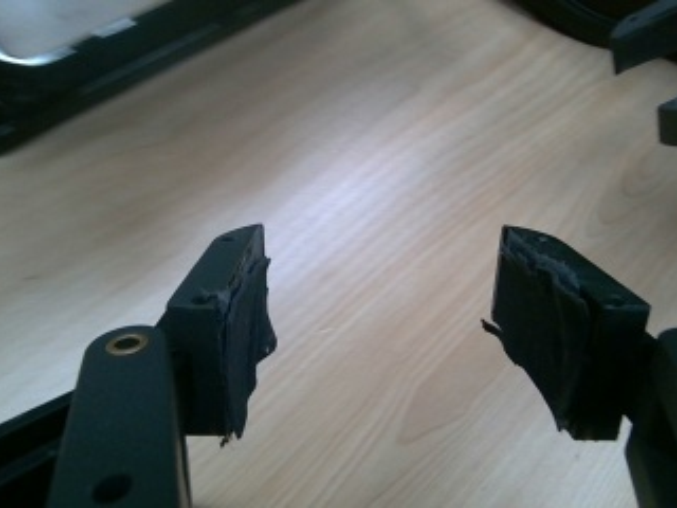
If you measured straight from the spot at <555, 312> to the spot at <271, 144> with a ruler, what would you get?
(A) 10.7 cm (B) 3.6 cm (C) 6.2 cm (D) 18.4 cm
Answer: D
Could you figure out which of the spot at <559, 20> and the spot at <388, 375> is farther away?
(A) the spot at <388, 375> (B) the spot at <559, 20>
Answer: B
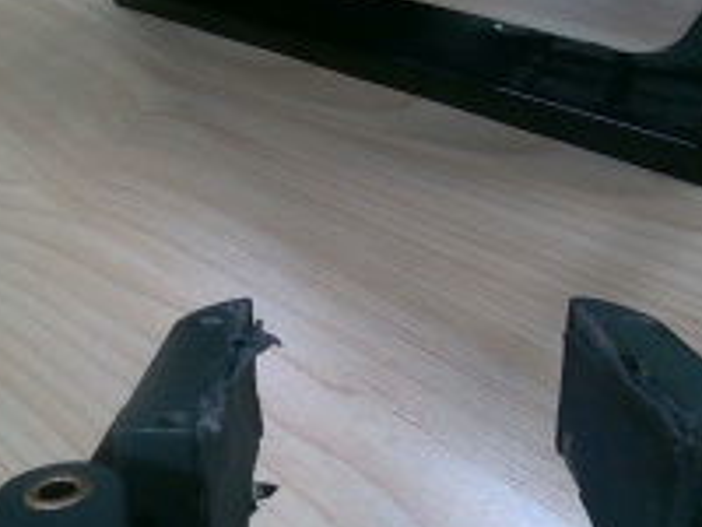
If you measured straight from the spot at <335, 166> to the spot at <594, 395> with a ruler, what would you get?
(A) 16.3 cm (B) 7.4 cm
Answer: A
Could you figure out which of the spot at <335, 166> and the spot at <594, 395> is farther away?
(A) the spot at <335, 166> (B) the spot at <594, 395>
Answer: A
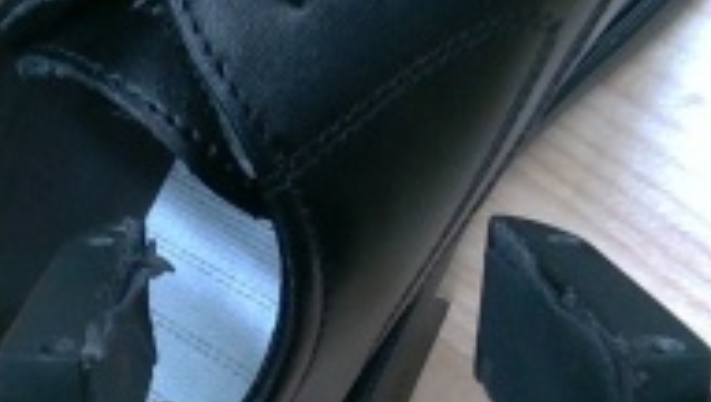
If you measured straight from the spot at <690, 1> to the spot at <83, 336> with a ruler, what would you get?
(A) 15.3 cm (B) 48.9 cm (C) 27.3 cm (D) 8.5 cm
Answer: A
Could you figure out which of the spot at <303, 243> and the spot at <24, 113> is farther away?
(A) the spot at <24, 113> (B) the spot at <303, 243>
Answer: A
